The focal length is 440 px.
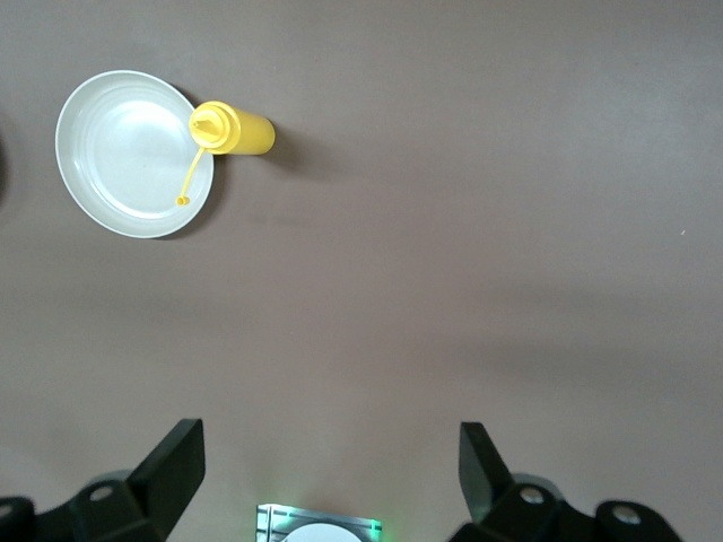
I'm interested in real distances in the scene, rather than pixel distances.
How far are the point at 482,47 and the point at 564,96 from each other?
0.361 ft

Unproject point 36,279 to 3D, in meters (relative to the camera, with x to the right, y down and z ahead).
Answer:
(-0.461, 0.009, 0.609)

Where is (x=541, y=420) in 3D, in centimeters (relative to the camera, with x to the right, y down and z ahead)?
(24.8, 20.7, 60.9)

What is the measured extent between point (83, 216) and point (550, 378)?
2.192ft

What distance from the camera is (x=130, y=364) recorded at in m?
0.631

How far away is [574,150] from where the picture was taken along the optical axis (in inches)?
20.38

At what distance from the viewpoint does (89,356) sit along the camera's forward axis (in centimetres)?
63.3

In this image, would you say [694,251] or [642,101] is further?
[694,251]

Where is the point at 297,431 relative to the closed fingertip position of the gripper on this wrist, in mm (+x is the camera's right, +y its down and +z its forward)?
(-87, 174, 477)

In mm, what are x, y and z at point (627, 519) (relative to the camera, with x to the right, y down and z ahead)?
(56, 53, 93)

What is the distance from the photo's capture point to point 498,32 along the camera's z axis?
491mm

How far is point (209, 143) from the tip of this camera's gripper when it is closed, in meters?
0.324

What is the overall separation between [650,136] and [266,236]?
48.1cm

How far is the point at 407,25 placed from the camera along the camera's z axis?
494 millimetres

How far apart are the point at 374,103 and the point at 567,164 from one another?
24.3cm

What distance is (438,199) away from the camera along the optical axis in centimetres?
54.1

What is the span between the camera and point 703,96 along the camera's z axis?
1.622 feet

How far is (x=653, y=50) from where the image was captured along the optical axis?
1.595 ft

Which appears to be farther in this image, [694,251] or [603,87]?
[694,251]

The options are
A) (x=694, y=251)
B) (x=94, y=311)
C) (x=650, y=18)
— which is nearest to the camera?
(x=650, y=18)

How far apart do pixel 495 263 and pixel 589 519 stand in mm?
475

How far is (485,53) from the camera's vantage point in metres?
0.497

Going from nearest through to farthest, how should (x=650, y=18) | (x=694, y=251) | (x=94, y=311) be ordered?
(x=650, y=18)
(x=694, y=251)
(x=94, y=311)

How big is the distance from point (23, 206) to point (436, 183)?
55.1 cm

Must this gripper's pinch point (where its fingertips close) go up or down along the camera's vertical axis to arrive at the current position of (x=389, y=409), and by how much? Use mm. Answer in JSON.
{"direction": "down", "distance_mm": 134}

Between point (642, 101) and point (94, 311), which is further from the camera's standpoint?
point (94, 311)

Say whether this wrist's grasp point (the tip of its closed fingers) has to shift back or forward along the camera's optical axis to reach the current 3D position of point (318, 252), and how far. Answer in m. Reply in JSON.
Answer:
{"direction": "forward", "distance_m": 0.406}
